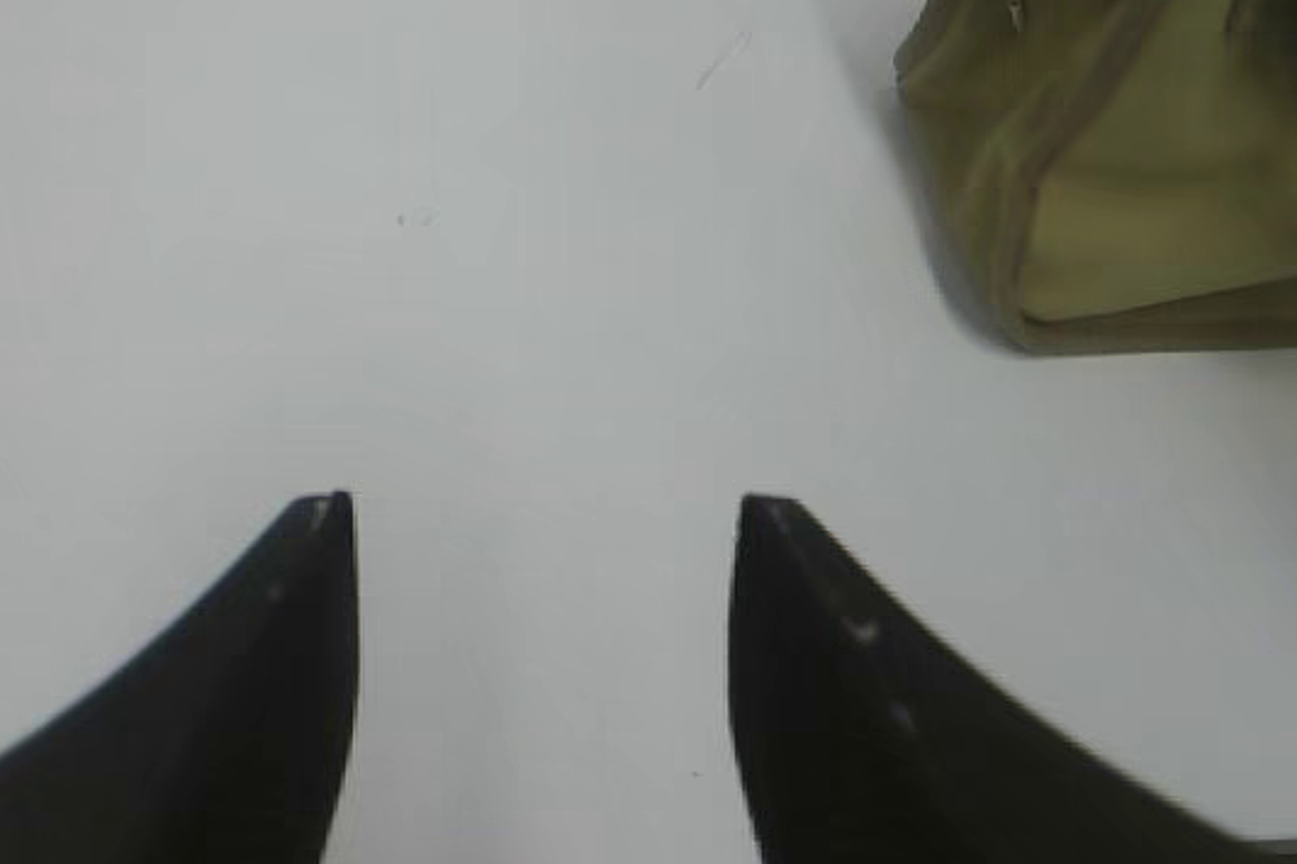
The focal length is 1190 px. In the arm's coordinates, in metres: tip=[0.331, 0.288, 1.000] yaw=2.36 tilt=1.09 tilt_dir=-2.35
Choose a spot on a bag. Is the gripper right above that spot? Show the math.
Bag: pixel (1127, 40)
Spot straight below the gripper: below the image
Error right in the image ≈ 0.166 m
Error up in the image ≈ 0.217 m
Image right, in the arm's axes = (cos(yaw), sin(yaw)) = (cos(2.36), sin(2.36)) = (-0.710, 0.704)
Image up, in the arm's axes = (-sin(yaw), cos(yaw)) = (-0.704, -0.710)
Move = error right × image right + error up × image up = 0.166 × (-0.710, 0.704) + 0.217 × (-0.704, -0.710) = (-0.271, -0.037) m
New position = tip + move = (0.331, 0.288) + (-0.271, -0.037) = (0.060, 0.251) m
Length of the move = √((-0.271)² + (-0.037)²) = 0.274 m
Lined up (within 0.02 m)? 0.274 ≥ 0.02, so no
